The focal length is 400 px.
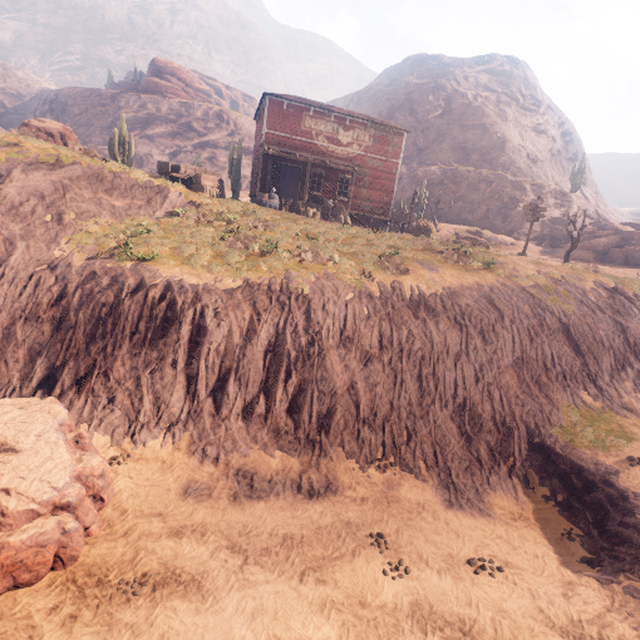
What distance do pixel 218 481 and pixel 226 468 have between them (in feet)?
1.81

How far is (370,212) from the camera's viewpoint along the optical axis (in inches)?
1194

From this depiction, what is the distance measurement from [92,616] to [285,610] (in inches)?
131

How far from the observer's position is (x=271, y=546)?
8923 millimetres

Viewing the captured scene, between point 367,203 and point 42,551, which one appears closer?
point 42,551

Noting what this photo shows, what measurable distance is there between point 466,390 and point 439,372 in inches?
44.7

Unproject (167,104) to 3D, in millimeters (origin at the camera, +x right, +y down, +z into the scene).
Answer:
(-20450, -29052, 57121)

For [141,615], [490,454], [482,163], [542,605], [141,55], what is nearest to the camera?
[141,615]

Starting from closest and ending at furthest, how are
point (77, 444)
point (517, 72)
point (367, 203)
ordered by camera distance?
point (77, 444) → point (367, 203) → point (517, 72)

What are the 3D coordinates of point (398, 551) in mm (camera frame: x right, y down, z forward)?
(1881, 5512, 9224)

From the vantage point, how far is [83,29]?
83627 mm

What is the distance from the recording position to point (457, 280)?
17246 mm

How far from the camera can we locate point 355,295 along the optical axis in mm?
14901

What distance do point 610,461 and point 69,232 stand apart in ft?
68.4

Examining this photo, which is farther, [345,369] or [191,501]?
[345,369]

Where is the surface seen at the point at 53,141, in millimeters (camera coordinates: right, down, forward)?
(-15207, -10204, 24504)

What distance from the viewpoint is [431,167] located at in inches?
1998

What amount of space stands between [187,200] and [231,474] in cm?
1554

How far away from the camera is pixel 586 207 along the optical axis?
41.2 meters

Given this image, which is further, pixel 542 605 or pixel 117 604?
pixel 542 605

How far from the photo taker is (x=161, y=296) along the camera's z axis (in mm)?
13746

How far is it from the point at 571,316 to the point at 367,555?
1349 centimetres

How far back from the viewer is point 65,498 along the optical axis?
315 inches
